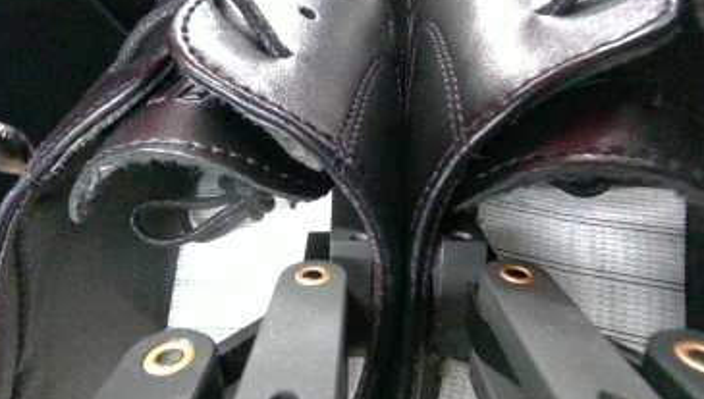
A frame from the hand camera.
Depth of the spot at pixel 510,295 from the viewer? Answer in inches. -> 2.6 inches.
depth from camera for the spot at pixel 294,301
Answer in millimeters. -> 67 millimeters.
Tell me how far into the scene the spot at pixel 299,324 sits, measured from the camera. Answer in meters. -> 0.062 meters.
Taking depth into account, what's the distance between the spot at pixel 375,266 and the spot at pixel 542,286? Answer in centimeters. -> 2.9 centimeters.
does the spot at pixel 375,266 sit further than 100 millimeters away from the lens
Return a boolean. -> False
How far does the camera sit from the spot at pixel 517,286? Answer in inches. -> 2.7 inches.
